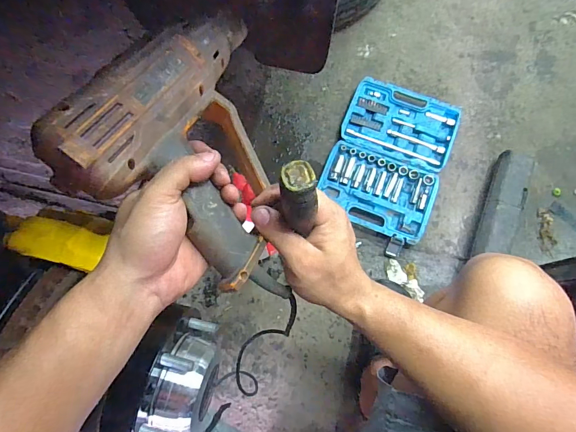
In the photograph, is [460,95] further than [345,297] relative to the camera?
Yes

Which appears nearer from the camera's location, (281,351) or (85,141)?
(85,141)

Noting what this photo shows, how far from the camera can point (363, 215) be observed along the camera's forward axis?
881 mm

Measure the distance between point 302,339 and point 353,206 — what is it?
333 millimetres

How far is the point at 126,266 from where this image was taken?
258mm

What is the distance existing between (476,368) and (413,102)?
2.575 ft

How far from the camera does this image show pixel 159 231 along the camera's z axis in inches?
10.09

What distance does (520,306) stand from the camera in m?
0.359

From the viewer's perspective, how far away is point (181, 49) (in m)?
0.295

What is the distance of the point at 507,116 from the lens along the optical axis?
961mm

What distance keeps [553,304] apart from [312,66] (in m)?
0.396

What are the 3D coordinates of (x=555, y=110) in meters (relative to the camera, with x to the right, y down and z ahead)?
(0.701, -0.277, 0.950)

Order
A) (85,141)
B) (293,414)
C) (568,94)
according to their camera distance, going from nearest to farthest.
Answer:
(85,141) < (293,414) < (568,94)

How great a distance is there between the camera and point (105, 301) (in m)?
0.255

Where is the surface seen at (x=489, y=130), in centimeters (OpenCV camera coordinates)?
(53.0, -22.3, 95.2)

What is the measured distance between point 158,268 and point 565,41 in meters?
1.263

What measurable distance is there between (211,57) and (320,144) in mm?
648

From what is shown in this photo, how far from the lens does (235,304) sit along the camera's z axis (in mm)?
848

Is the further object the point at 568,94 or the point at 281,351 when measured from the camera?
the point at 568,94

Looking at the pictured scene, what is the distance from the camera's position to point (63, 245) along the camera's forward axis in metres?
0.323

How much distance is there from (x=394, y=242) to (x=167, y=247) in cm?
68.9

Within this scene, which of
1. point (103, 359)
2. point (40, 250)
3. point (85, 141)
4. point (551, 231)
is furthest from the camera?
point (551, 231)

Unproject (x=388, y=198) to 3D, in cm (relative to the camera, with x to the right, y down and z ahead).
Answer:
(24.6, -4.4, 88.5)
